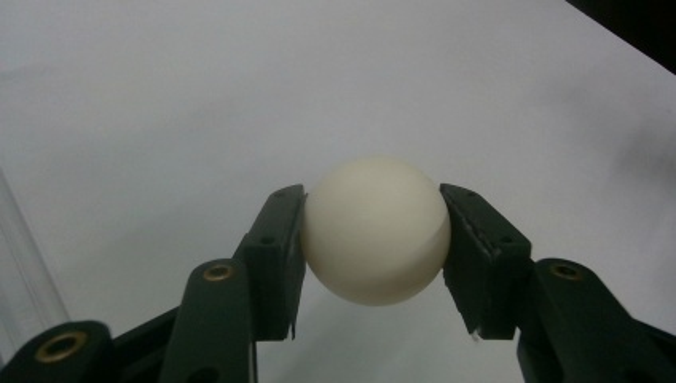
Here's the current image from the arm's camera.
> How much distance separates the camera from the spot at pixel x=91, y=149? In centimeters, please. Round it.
17 centimeters.
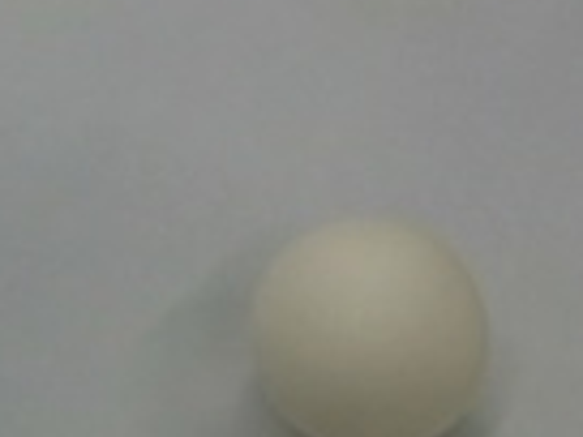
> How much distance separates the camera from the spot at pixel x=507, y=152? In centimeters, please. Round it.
23 centimeters.
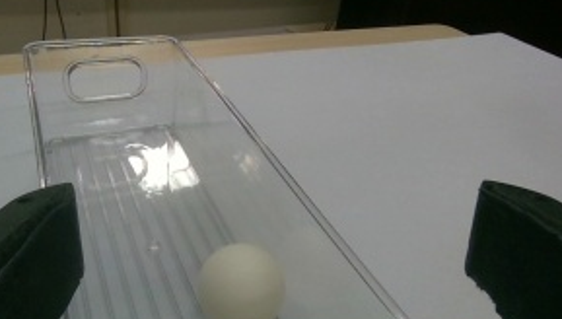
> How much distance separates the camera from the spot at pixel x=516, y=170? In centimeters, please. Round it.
36 centimeters.
